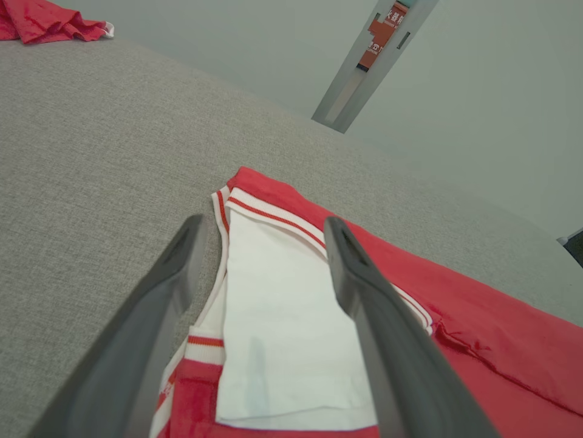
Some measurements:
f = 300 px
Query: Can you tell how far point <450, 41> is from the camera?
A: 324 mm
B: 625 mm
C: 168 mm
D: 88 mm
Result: B
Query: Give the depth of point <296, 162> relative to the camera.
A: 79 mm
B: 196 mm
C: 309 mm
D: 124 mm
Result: C
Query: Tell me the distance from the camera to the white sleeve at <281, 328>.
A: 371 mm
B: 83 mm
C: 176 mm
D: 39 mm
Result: C
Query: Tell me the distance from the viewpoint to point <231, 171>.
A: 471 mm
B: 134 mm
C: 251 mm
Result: C
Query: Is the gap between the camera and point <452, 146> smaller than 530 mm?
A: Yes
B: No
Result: B
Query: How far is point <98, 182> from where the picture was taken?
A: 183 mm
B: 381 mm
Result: A
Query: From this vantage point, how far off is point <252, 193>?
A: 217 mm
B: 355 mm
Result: A
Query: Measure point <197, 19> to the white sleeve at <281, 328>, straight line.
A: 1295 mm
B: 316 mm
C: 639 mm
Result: C
